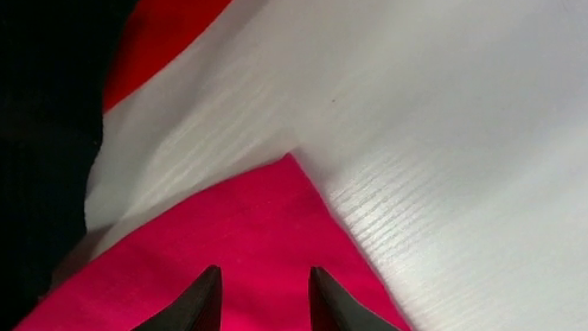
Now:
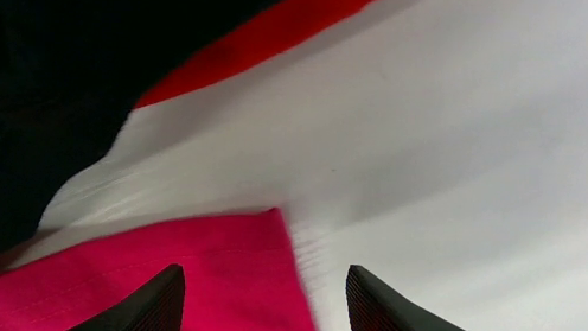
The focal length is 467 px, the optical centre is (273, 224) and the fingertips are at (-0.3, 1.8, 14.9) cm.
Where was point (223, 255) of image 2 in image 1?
[254, 211]
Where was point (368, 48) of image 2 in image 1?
out of view
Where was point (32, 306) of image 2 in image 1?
[108, 294]
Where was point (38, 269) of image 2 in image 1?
[103, 263]
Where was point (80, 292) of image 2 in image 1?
[142, 274]
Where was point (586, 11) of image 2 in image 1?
out of view
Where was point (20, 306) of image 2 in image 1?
[99, 296]
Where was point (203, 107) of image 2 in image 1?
[194, 75]
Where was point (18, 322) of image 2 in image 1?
[101, 310]
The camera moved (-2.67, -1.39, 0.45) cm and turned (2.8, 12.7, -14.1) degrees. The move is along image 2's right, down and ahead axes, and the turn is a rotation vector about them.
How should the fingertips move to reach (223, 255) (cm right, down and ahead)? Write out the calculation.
In image 1: (254, 211)
Lens distortion: small
With the camera's turn undone = (254, 211) rotated by (-2.8, -12.7, 14.1) degrees = (150, 216)
Parallax in x = 150 - 223 = -73 px
Pixels from centre = 150 - 273 = -123 px
Depth = (focal length · move right - pixels from centre · move ahead) / parallax = (467 · (-2.67) - (-123) · 0.45) / (-73) = (-1246.89 - (-55.35)) / (-73) = -1191.54 / (-73) = 16.3 cm
Right of the camera = (x - centre x) · depth / focal length = (223 - 273) · 16.3 / 467 = -1.7 cm
Down from the camera = (y - centre y) · depth / focal length = (255 - 224) · 16.3 / 467 = 1.1 cm
Offset = (right, down, depth) - fingertips = (-1.7, 1.1, 16.3) - (-0.3, 1.8, 14.9) = (-1.4, -0.7, 1.4) cm
If I closed now, would that point be between the fingertips? maybe
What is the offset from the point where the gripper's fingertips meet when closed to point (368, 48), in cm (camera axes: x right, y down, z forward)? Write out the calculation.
In image 1: out of view, so can't triangulate
Depth by eye ≈ 14.3 cm
Right of the camera = (x - centre x) · depth / focal length = (368 - 273) · 14.3 / 467 = 2.9 cm
Down from the camera = (y - centre y) · depth / focal length = (48 - 224) · 14.3 / 467 = -5.4 cm
Offset = (right, down, depth) - fingertips = (2.9, -5.4, 14.3) - (-0.3, 1.8, 14.9) = (3.2, -7.2, -0.6) cm
If I closed now, would that point be between the fingertips? no
